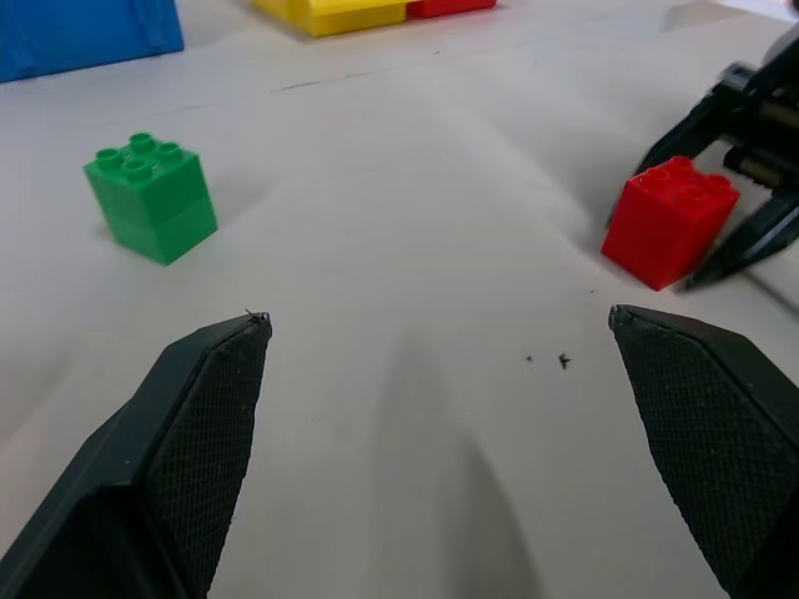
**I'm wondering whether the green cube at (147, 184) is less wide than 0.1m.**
yes

